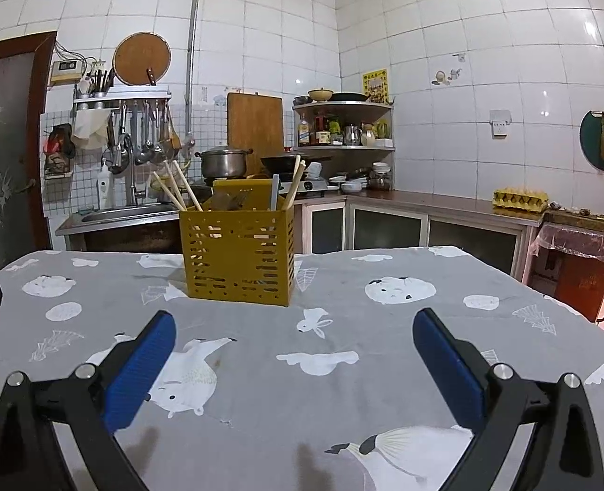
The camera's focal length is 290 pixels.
**Question:** Say which is nearer to the lens: point [70, 293] or point [393, 112]. Use a full sentence.
**Answer:** Between point [70, 293] and point [393, 112], the one that comes first in depth is point [70, 293].

**Question:** How far does point [284, 204] lie from the point of view of this shot (inches)? A rough figure will do. Use a full sentence.
**Answer:** The depth of point [284, 204] is 17 inches.

**Question:** nearer the camera? point [284, 136] or point [263, 421]
Use a full sentence.
**Answer:** Out of point [284, 136] and point [263, 421], closest to the camera is point [263, 421].

**Question:** Does point [140, 148] appear deeper in the image than point [220, 465]? Reply YES or NO.
**Answer:** YES

**Question:** Please estimate how far point [393, 112] lies from point [140, 148]. Give it in inches. A rough figure will do. Use a full sentence.
**Answer:** In the real scene, point [393, 112] and point [140, 148] are separated by 69 inches, point to point.

**Question:** If you measured straight from point [284, 204] to point [70, 293] with a ruler, what would you get (inches)? A rough figure will do. Use a full sentence.
**Answer:** Point [70, 293] lies at a distance from point [284, 204] of about 15 inches.

